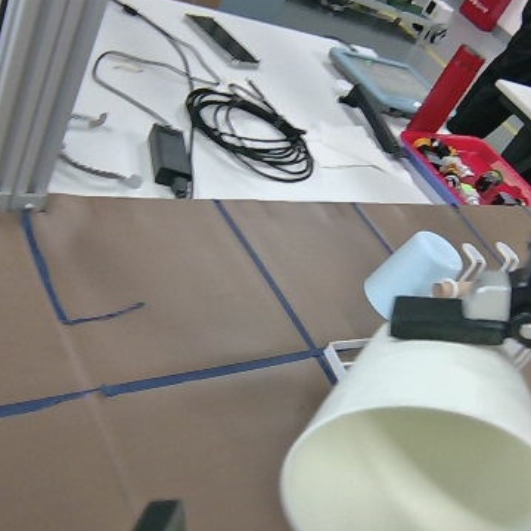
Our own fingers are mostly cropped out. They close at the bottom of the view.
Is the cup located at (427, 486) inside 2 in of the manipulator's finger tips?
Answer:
nope
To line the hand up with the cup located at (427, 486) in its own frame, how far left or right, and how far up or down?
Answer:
right: 0.6 in / down: 1.1 in
